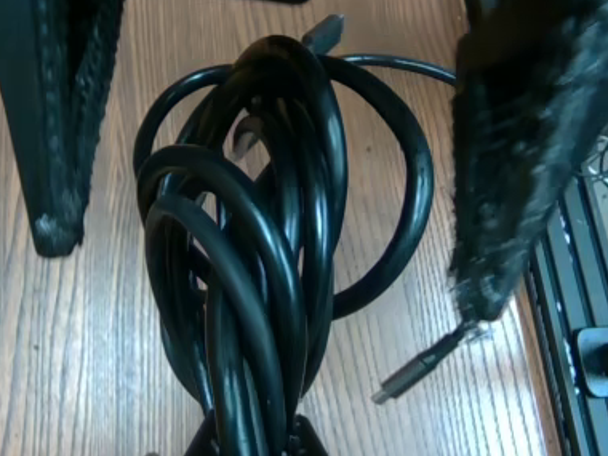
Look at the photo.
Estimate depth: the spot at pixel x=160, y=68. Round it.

Around 40 cm.

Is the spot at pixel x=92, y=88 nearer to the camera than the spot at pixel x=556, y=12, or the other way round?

The spot at pixel x=556, y=12.

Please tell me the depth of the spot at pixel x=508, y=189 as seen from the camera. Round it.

Around 10 cm.

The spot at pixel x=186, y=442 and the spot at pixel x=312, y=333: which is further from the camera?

The spot at pixel x=186, y=442.

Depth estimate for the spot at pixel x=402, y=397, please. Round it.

Around 35 cm.

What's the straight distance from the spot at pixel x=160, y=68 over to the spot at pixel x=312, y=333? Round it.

Around 35 cm.

